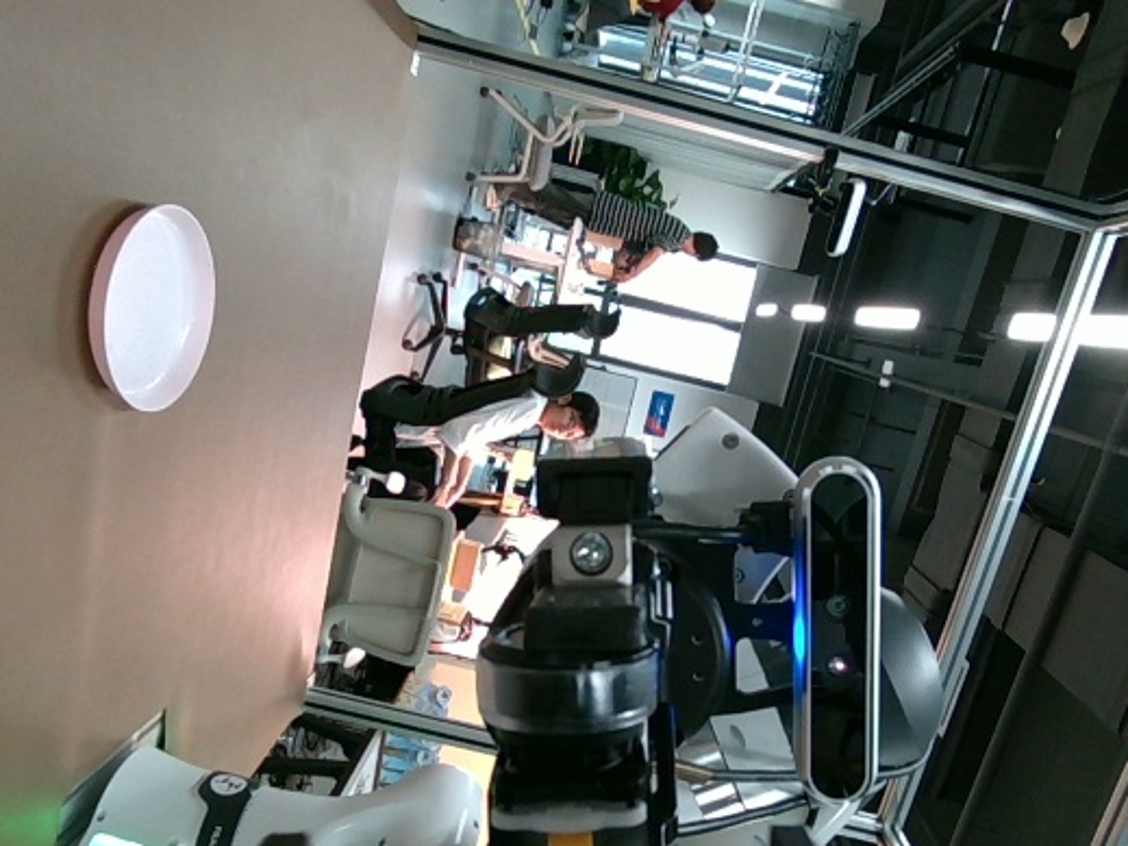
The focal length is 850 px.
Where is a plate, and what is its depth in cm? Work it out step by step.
Pixel: (153, 277)
Endpoints: (152, 207), (152, 409)
Apparent size = 409 - 207 = 202 px
Real size ≈ 18.3 cm
Distance from the camera = focal length × real size / apparent size = 850 × 18.3 / 202 = 77.0 cm
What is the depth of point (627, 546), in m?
0.265
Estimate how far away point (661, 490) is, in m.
0.356
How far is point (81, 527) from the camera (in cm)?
75.0
